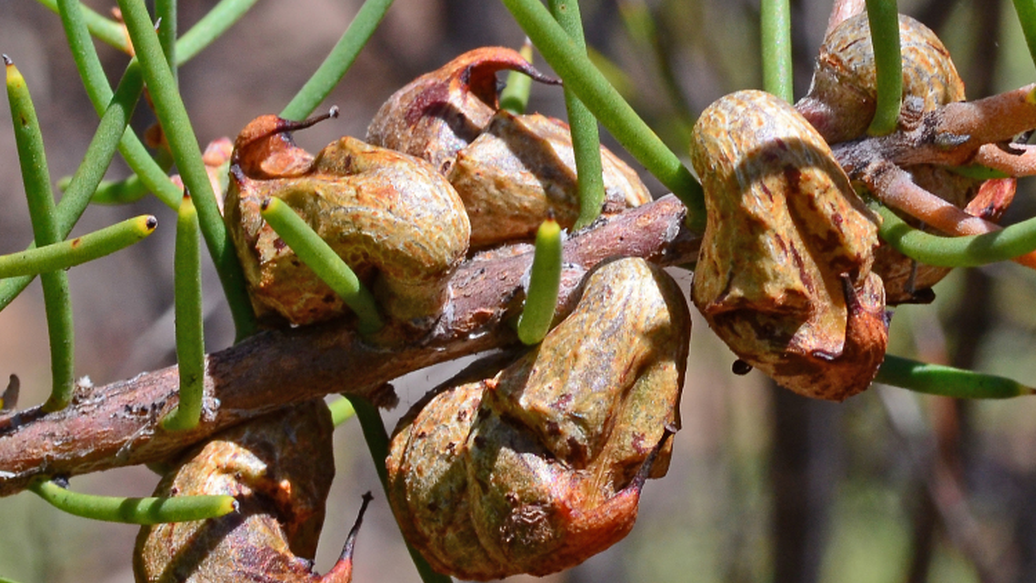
| length (the dry brown pod at (547, 437)) | 2.2 cm |
| the dry brown pod at (547, 437) camera depth | 8.7 cm |
